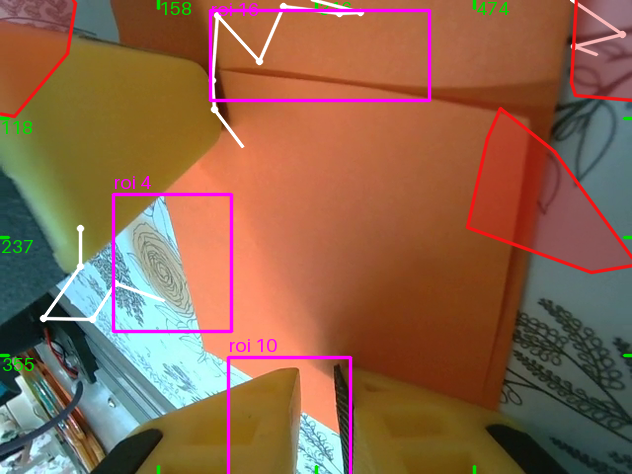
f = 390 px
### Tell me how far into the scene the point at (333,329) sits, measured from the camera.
That's 3 in.

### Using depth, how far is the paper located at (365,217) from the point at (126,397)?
roughly 13 in

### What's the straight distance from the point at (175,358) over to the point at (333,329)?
~5 in

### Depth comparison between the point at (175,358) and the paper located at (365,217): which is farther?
The point at (175,358) is more distant.

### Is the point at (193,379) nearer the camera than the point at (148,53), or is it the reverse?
That would be the point at (148,53).

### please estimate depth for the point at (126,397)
Maybe 12 in.

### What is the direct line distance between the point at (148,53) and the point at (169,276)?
Straight line: 4 in.

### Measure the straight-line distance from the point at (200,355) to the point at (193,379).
Estimated: 1 in.

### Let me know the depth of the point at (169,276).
Somewhere near 5 in.

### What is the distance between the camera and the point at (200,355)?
Roughly 6 in.

